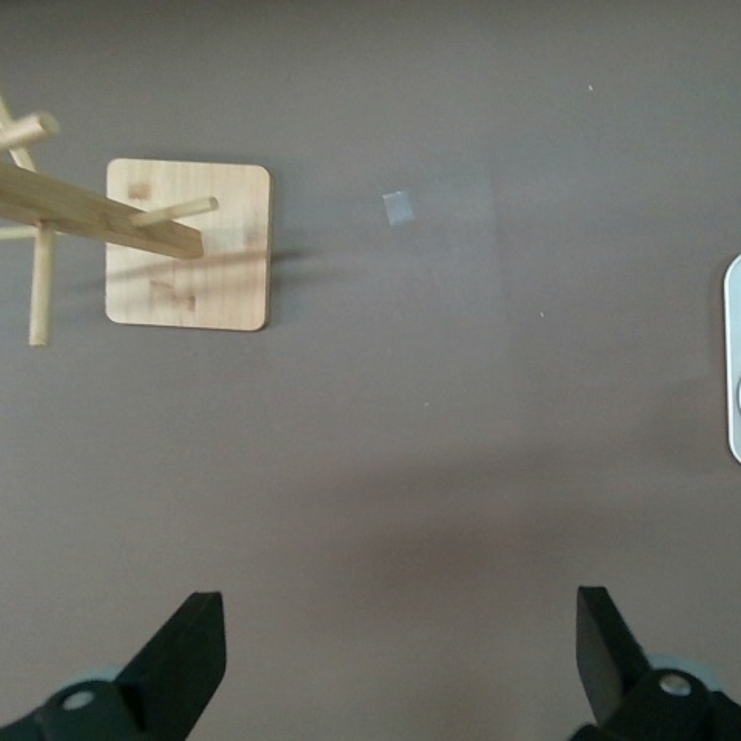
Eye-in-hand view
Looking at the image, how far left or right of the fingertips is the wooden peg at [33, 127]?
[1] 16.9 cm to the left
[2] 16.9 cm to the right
[1]
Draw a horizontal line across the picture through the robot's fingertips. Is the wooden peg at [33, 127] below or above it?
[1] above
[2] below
[1]
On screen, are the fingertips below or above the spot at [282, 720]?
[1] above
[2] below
[1]
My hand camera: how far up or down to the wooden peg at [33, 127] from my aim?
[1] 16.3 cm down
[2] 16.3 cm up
[2]
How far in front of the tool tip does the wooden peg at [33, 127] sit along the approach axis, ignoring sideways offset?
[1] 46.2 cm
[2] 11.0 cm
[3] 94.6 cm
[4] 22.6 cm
[2]
